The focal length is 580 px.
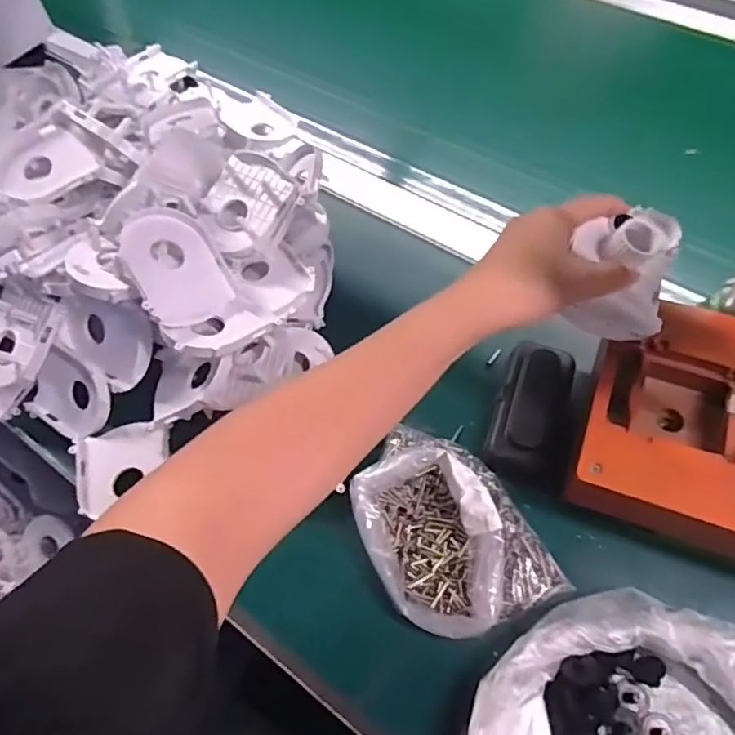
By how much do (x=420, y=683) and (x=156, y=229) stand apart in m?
0.350

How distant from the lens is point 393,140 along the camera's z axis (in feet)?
3.899

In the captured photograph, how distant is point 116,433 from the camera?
44.8cm

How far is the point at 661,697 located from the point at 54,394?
476 millimetres

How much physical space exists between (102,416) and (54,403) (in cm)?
5.5

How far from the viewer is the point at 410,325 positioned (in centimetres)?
32.6

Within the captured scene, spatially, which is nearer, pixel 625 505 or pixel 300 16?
pixel 625 505

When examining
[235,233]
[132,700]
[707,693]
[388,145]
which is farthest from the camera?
[388,145]

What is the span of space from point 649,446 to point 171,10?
3.424 ft

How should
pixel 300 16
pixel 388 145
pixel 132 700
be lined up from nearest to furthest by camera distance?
pixel 132 700 < pixel 300 16 < pixel 388 145

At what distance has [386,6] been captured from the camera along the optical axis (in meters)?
1.022

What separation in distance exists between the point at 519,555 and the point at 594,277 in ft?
0.612

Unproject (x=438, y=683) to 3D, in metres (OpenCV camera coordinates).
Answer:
(0.046, 0.202, 0.374)

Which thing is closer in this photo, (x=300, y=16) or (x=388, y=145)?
(x=300, y=16)

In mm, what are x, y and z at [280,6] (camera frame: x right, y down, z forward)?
(-154, -640, 1036)

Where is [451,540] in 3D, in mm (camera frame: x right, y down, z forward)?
(58, 119, 402)

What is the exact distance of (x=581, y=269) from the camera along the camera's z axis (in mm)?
349

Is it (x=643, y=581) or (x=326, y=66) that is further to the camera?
(x=326, y=66)

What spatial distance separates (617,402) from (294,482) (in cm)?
22.7

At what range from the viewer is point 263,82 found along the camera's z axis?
3.639ft

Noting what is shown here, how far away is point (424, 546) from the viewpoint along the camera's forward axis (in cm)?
40.1

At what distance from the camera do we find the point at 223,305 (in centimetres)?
42.5

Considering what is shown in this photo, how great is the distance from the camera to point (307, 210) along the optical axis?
460 mm
